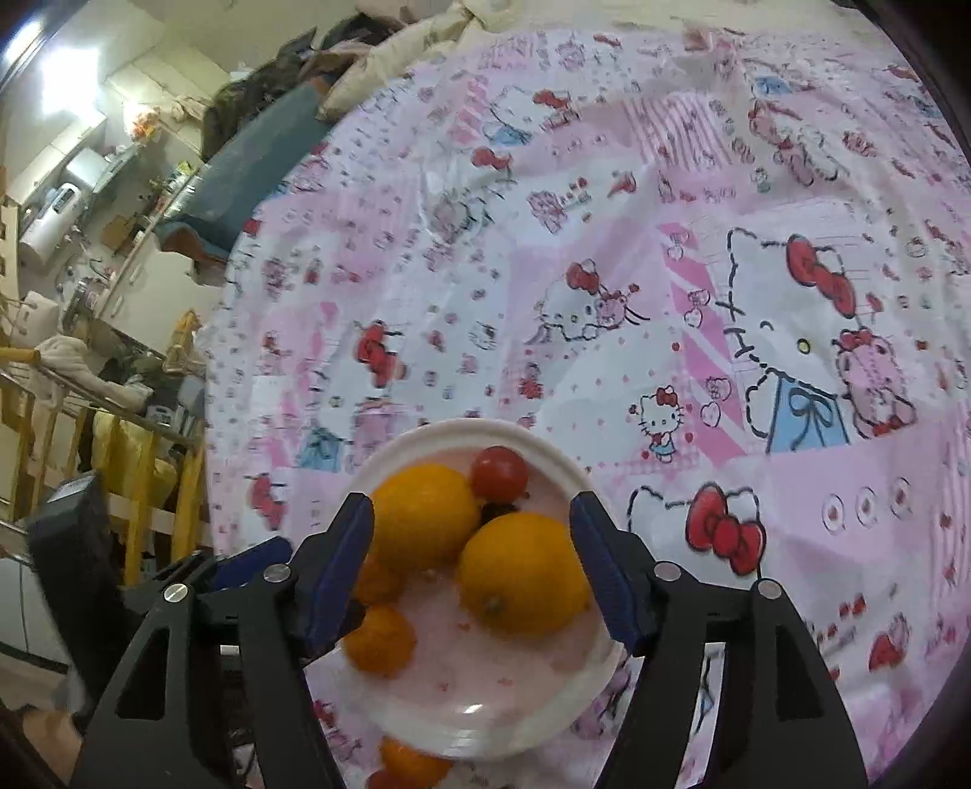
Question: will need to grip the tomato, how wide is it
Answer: 31 mm

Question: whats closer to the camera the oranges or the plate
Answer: the oranges

